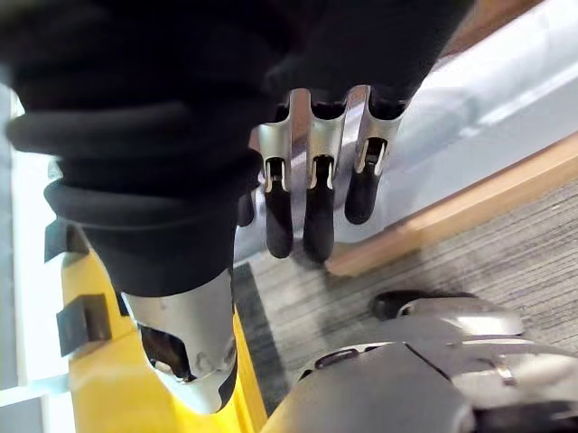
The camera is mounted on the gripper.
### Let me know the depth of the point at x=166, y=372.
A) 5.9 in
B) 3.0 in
B

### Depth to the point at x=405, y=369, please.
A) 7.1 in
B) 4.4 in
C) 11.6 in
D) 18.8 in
B

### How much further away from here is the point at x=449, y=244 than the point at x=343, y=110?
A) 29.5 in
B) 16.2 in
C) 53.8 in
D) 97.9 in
B

